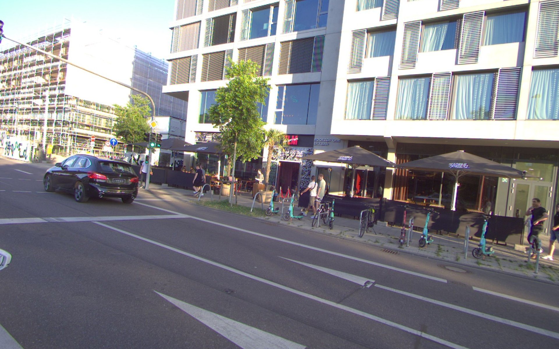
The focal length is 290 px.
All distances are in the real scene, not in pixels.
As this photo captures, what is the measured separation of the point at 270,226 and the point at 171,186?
13.1 metres

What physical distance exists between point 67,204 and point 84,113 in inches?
1995

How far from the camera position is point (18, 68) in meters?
56.4

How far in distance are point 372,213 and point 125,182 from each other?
8702 millimetres

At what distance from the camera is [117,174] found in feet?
30.8

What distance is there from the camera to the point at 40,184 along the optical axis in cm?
1339

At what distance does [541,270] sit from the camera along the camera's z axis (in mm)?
7846

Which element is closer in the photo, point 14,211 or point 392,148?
point 14,211

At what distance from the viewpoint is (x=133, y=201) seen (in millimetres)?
10472

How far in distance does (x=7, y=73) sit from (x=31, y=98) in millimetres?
17886

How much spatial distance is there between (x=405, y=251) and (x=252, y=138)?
7.61 metres

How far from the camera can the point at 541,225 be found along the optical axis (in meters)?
8.86

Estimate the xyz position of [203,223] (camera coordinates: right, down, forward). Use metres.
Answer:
(-2.42, 1.23, 8.94)

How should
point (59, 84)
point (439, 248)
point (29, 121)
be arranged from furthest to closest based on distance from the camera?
1. point (29, 121)
2. point (59, 84)
3. point (439, 248)

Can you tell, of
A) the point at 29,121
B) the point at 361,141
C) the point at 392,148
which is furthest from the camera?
the point at 29,121

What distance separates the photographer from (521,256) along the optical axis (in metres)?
9.29

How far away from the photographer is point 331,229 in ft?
34.4

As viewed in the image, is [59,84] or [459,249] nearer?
[459,249]

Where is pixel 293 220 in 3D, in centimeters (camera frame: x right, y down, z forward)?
(53, 152, 1177)

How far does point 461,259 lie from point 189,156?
23.4 m

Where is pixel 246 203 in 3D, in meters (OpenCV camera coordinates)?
(-1.88, 1.09, 15.59)

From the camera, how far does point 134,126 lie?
82.2 feet

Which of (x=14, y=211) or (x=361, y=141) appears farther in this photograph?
(x=361, y=141)
